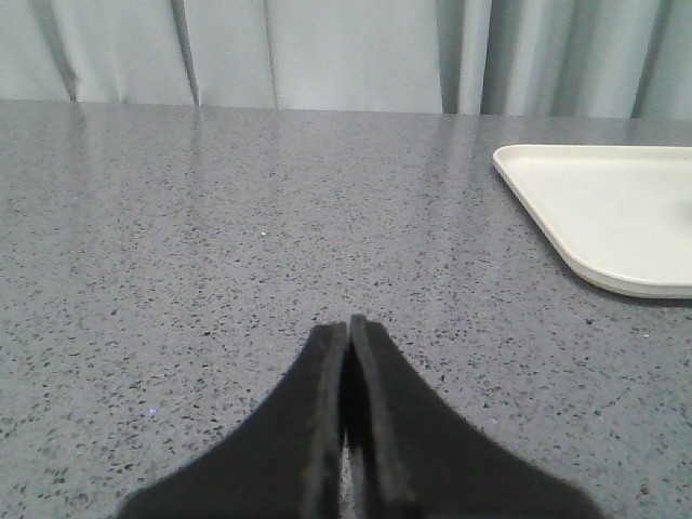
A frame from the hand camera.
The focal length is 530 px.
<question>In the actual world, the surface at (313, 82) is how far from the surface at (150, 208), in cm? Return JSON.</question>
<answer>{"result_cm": 29.1}</answer>
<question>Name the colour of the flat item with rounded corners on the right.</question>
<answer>Cream or off-white</answer>
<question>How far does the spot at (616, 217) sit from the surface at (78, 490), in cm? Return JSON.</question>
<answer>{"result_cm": 33.2}</answer>
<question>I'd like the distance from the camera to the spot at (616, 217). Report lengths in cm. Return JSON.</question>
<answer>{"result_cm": 35.1}</answer>
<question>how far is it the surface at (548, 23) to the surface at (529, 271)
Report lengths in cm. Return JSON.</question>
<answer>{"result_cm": 37.8}</answer>
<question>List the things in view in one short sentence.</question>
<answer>A flat item with rounded corners lies on a speckled surface in front of a pale, folded backdrop, with a dark pointed shape at the bottom edge.</answer>
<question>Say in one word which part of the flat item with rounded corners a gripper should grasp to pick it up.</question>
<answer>Edge</answer>
